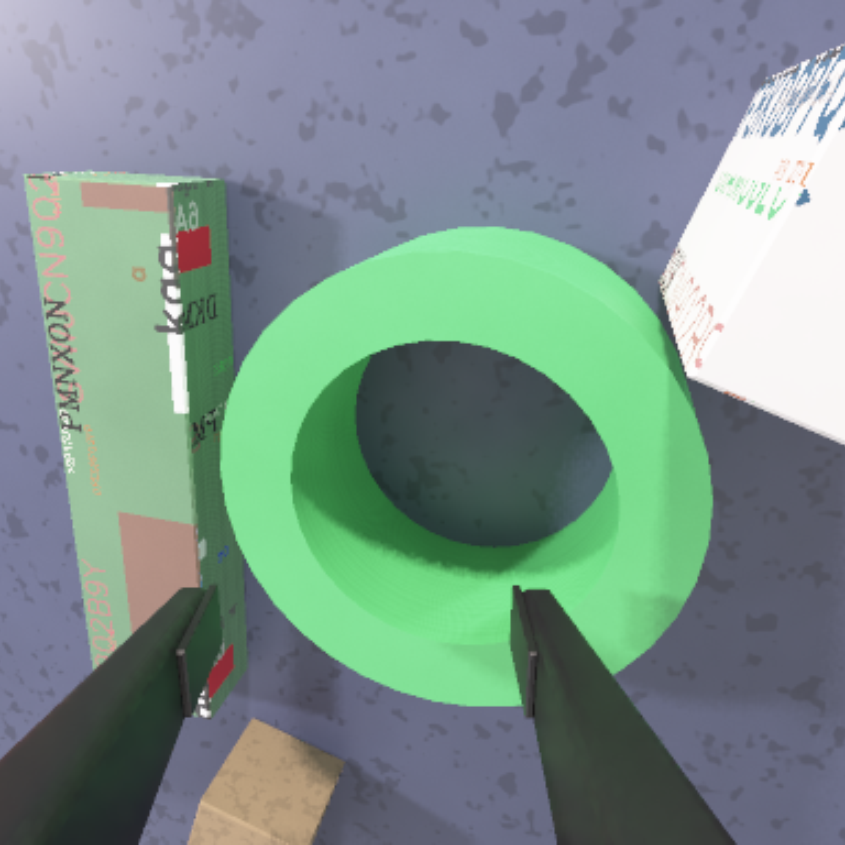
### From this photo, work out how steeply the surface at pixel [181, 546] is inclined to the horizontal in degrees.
0 deg.

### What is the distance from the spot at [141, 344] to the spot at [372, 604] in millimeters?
92 mm.

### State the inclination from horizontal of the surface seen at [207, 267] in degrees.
90 deg.

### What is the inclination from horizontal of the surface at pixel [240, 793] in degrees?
90 deg.

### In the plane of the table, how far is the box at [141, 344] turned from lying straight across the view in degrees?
87 deg.

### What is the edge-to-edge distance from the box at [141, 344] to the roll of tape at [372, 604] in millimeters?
20 mm.

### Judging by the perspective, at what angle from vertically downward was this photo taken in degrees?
25 deg.

